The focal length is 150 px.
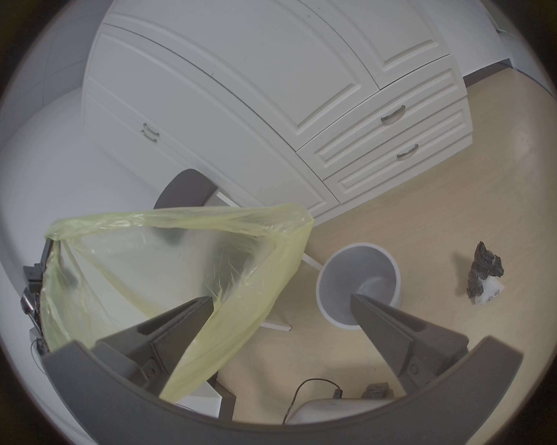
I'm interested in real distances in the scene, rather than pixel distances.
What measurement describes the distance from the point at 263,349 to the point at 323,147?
1.015m

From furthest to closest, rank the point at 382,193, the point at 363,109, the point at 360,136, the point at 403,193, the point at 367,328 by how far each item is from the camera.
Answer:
the point at 382,193, the point at 403,193, the point at 360,136, the point at 363,109, the point at 367,328

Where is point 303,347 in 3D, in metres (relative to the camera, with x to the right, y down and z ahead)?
(0.110, 0.539, 0.531)

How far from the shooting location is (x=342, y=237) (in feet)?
2.401

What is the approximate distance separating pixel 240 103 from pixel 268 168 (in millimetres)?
295

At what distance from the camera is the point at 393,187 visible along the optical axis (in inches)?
24.63

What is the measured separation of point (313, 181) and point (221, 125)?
0.470 meters

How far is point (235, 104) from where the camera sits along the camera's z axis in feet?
1.493

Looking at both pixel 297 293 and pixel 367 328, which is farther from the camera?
pixel 297 293

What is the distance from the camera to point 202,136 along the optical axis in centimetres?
56.0

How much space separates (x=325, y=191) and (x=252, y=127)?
43.9 cm

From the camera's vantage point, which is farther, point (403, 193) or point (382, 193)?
point (382, 193)

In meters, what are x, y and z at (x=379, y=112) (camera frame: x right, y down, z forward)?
(0.363, -0.395, 0.399)

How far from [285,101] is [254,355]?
3.949 feet

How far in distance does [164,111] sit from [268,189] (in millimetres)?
619

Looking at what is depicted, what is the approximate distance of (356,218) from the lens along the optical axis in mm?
730

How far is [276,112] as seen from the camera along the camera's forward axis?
47.2cm

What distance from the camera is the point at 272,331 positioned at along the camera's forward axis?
69.8 cm

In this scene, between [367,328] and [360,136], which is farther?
[360,136]

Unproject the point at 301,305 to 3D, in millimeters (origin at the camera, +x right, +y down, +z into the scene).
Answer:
(115, 404, 676)

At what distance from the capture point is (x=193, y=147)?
1.973ft

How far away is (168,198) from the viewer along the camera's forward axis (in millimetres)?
622

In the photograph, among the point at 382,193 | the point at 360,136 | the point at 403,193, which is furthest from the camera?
the point at 382,193
